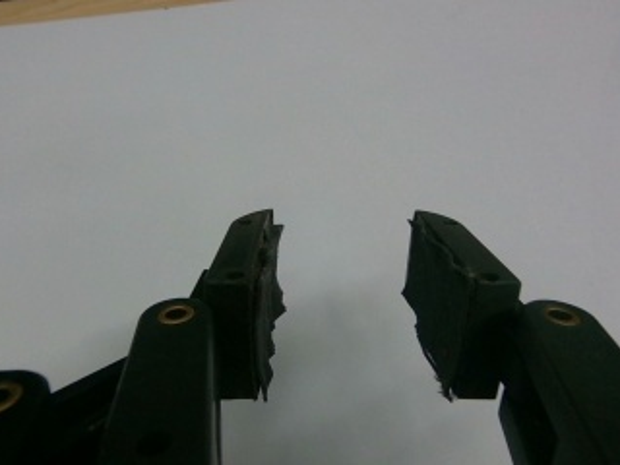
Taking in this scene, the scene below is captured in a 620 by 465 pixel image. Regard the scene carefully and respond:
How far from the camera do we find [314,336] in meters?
0.164

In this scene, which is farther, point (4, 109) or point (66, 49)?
point (66, 49)

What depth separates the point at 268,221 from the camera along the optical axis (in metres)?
0.105

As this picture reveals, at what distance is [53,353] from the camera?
0.498ft

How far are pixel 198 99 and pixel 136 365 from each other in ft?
0.735

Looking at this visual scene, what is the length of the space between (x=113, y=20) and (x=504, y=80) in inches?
11.41

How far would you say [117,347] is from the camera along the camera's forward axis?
155mm

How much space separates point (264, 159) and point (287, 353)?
4.30 inches

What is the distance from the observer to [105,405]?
0.065 meters

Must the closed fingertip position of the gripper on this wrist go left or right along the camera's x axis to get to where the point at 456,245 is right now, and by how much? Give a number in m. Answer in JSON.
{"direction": "right", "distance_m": 0.022}

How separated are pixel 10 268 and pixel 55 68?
15.8cm

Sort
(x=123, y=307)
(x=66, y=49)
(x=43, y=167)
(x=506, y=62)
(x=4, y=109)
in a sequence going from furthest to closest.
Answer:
1. (x=506, y=62)
2. (x=66, y=49)
3. (x=4, y=109)
4. (x=43, y=167)
5. (x=123, y=307)

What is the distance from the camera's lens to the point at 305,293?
0.577 feet

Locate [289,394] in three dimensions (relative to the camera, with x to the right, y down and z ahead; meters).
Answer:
(-0.007, 0.058, 0.149)

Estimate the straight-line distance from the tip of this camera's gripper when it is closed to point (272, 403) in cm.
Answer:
6.5

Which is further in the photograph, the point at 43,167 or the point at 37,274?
the point at 43,167

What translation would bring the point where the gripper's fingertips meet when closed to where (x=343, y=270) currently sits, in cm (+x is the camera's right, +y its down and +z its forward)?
(0.7, 0.9, 7.1)

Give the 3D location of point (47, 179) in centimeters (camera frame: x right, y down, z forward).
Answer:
(-13.0, -2.6, 20.6)

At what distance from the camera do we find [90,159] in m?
0.216

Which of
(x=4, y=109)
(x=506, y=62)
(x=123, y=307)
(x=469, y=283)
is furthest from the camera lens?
(x=506, y=62)

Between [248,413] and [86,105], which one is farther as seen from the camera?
[86,105]

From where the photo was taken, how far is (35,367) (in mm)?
148

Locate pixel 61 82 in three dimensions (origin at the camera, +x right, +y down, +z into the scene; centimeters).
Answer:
(-15.5, -9.4, 25.8)

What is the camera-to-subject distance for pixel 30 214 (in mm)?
191

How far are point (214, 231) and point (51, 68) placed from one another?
0.580 feet

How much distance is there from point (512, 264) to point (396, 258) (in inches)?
2.12

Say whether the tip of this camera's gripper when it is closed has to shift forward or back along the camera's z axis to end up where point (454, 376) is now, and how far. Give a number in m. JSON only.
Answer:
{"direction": "back", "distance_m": 0.033}
